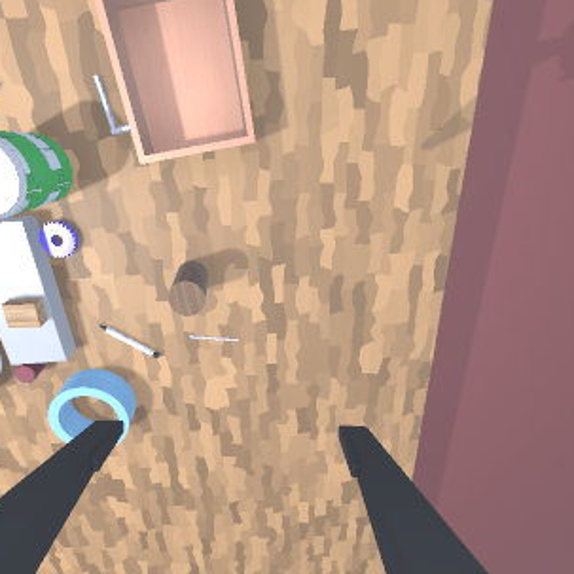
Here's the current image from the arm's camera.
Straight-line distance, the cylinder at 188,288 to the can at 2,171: 17.8 cm.
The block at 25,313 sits 42.7 cm from the camera.
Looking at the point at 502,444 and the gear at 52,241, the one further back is the point at 502,444.
